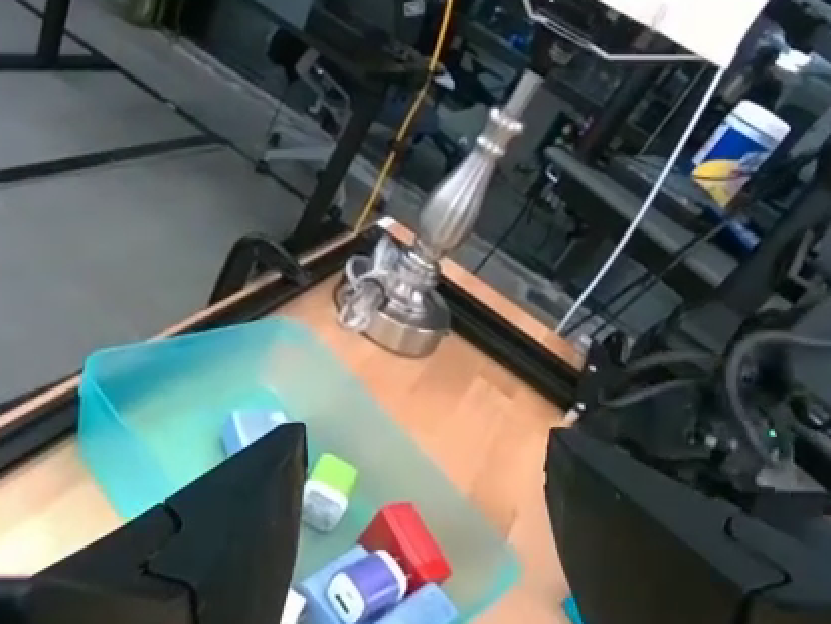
**Along the gripper frame's vertical axis, how far is the red block near (399, 534) from where the gripper points? Use m.**
0.205 meters down

**Robot, how far forward along the tool axis is the red block near (399, 534) from your fingertips? Use m.**
0.253 meters

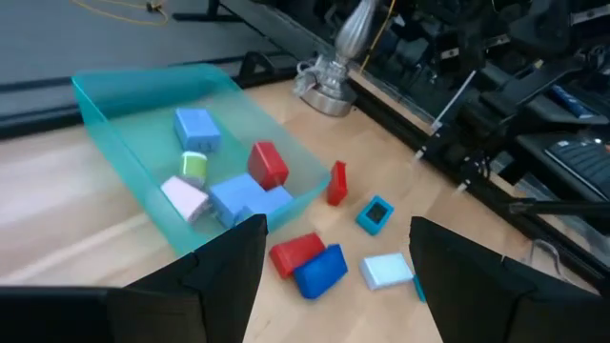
**Robot, how far forward along the tool axis is the light-blue cube near (197, 131) from your fingertips? Use m.**
0.295 meters

